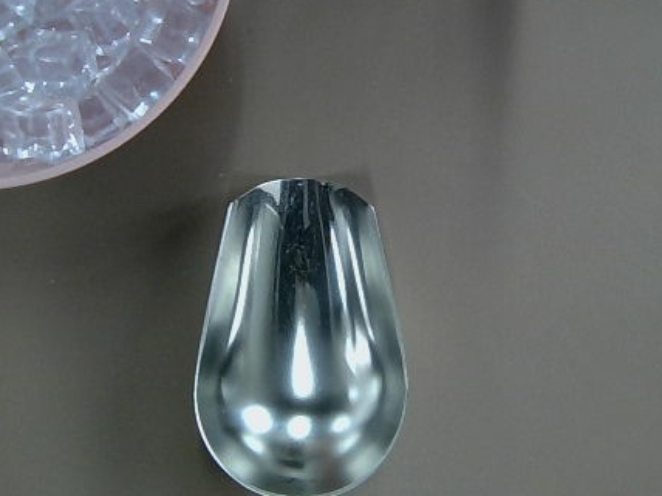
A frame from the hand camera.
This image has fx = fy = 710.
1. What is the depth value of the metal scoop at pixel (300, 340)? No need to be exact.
13 in
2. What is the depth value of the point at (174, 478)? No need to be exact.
15 in
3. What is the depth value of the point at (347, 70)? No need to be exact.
14 in
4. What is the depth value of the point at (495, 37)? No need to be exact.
14 in
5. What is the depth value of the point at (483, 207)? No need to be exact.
14 in
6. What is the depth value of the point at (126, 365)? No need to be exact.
14 in
